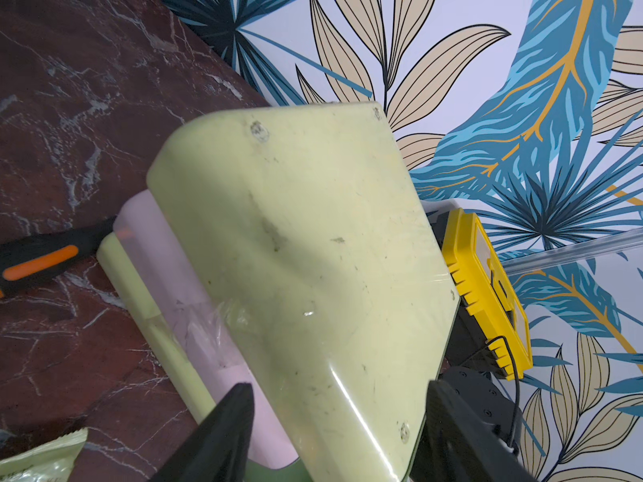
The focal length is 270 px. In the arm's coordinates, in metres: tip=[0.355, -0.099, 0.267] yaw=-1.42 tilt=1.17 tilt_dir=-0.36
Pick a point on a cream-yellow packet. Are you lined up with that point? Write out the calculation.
Cream-yellow packet: at (44, 464)
Spot straight below the gripper: (131, 387)
Error right in the image: about -0.042 m
Error up in the image: about -0.044 m
Image right, in the arm's axes = (cos(yaw), sin(yaw)) = (cos(-1.42), sin(-1.42)) = (0.150, -0.989)
Image up, in the arm's axes = (-sin(yaw), cos(yaw)) = (0.989, 0.150)
Move = error right * image right + error up * image up = -0.042 * (0.150, -0.989) + (-0.044) * (0.989, 0.150) = (-0.050, 0.035) m
New position = tip + move = (0.355, -0.099) + (-0.050, 0.035) = (0.305, -0.064) m
Distance to move = sqrt((-0.050)^2 + 0.035^2) = 0.061 m
Lined up (within 0.02 m)? 0.061 >= 0.02, so no
